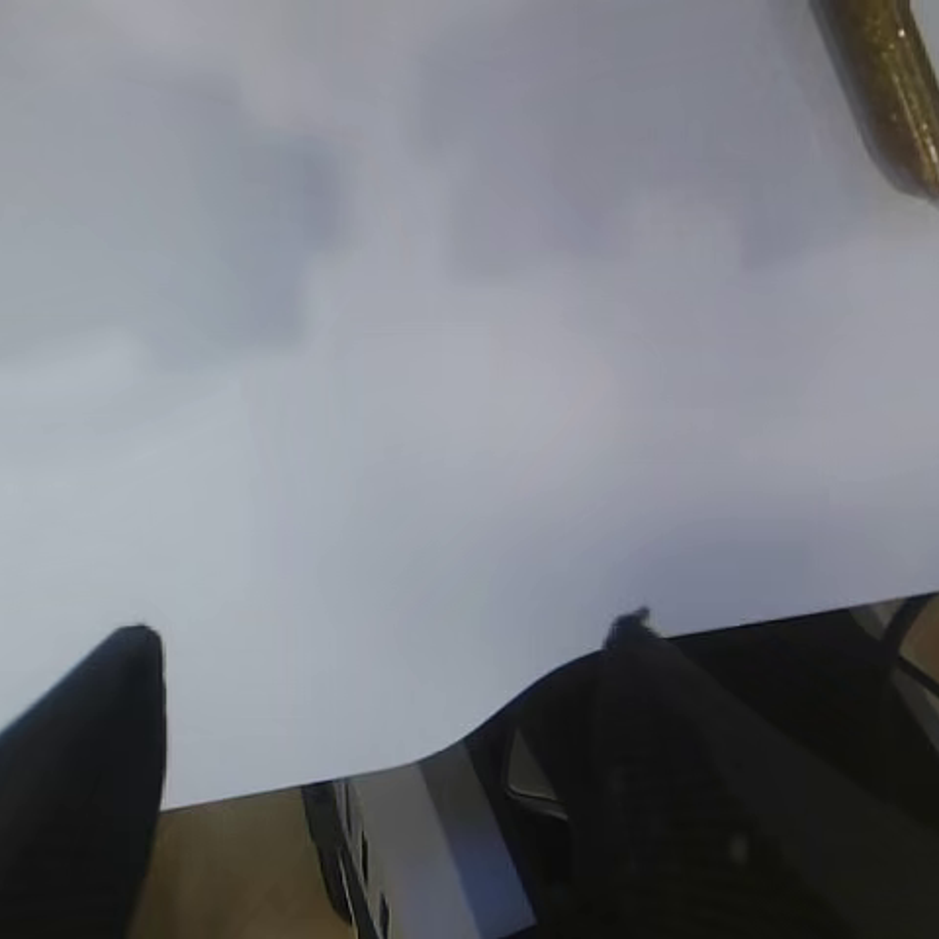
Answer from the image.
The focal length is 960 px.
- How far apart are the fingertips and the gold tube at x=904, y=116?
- 175 millimetres
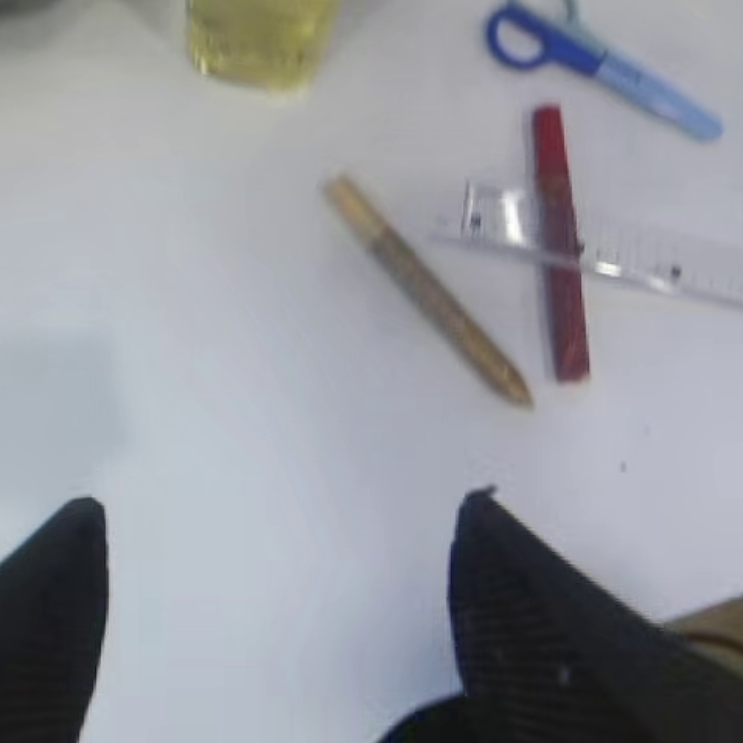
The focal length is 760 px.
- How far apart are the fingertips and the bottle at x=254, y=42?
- 246 millimetres
